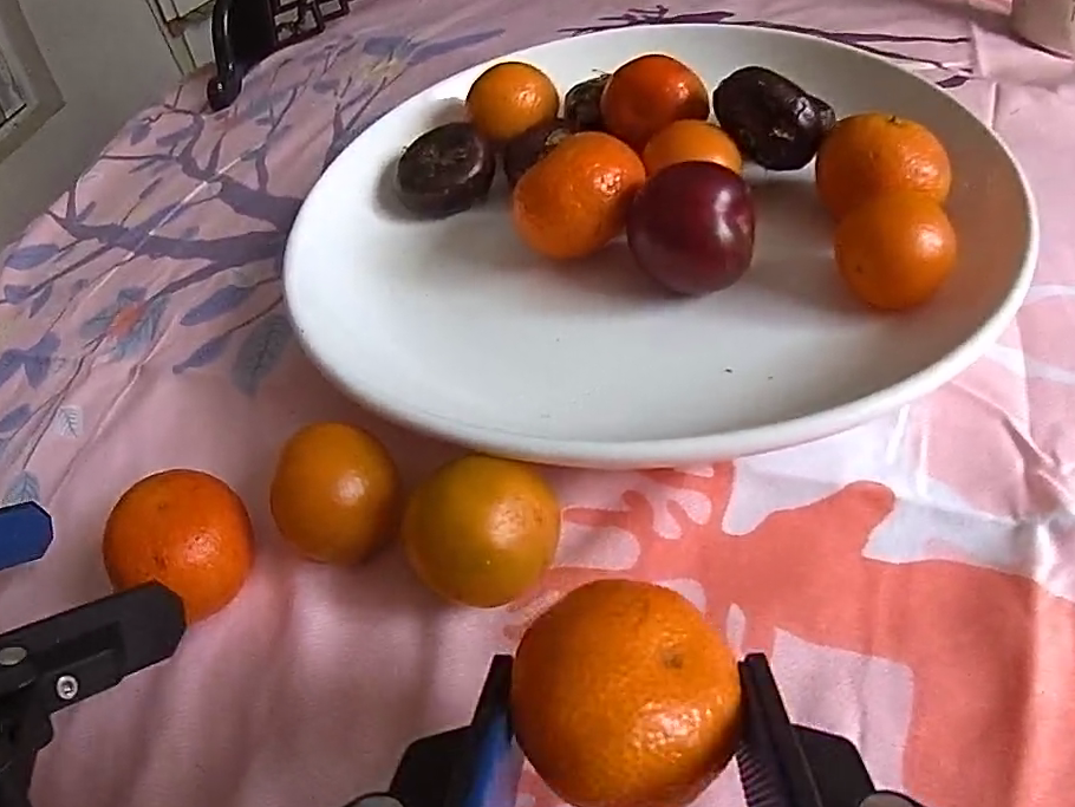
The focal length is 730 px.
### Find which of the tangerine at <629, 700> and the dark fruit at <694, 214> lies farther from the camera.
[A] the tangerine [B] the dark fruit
B

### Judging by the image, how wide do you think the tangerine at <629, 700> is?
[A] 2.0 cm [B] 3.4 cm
B

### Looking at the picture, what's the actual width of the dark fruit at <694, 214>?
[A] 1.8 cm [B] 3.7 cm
B

